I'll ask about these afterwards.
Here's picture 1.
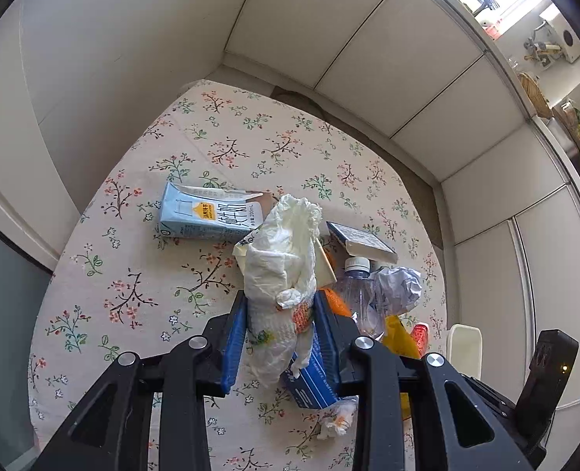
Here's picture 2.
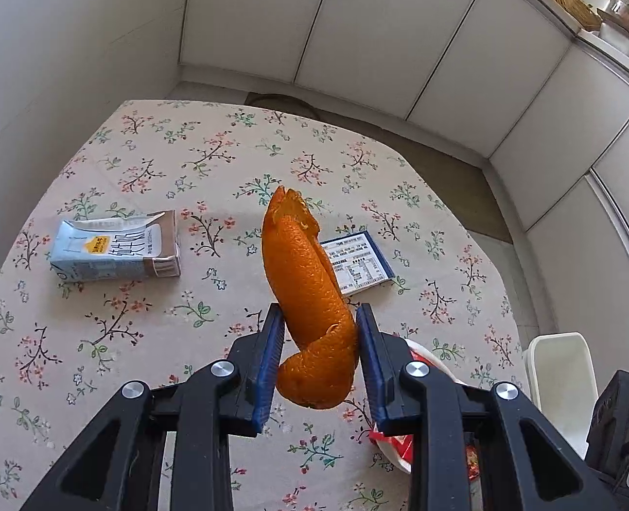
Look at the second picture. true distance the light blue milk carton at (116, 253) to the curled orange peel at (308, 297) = 0.19 m.
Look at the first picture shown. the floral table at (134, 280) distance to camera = 0.20 m.
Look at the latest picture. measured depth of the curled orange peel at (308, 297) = 0.11 m.
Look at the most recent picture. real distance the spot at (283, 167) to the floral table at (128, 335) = 0.25 m.
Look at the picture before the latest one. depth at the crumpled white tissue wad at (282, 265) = 0.10 m.
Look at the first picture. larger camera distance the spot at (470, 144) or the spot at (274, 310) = The spot at (470, 144).
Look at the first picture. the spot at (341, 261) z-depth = 0.32 m.
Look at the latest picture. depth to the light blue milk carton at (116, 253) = 0.20 m.
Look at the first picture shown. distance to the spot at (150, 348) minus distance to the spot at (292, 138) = -0.18 m.
